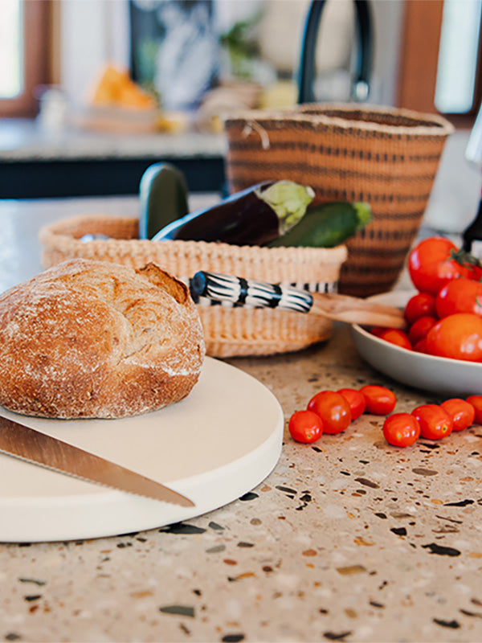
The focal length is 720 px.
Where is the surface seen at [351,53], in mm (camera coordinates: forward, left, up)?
(3771, -583, 1413)

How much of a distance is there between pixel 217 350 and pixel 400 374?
0.74 feet

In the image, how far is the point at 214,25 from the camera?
3.81 meters

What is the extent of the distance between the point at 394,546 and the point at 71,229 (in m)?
0.69

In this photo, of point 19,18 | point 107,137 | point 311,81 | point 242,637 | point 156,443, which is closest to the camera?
point 242,637

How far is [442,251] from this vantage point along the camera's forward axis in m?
0.91

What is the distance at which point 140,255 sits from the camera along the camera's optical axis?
2.73 feet

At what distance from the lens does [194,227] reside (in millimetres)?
884

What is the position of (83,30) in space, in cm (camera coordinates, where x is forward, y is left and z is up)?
(373, 82, 151)

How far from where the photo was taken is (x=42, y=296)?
2.05ft

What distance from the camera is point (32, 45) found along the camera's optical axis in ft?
12.3

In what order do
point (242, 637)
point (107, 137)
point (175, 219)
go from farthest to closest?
point (107, 137)
point (175, 219)
point (242, 637)

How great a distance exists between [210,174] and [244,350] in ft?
7.20

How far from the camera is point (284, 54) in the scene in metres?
3.83

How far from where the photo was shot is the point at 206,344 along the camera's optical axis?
88 cm

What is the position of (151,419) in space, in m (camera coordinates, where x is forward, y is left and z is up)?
(0.63, 0.08, -0.09)

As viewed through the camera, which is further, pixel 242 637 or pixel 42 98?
pixel 42 98

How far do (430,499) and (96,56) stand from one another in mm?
3673

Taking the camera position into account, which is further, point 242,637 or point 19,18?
point 19,18

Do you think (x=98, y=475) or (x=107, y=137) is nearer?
(x=98, y=475)

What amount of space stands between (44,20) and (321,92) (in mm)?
1489

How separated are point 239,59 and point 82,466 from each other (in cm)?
361

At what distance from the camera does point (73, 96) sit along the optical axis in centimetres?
384
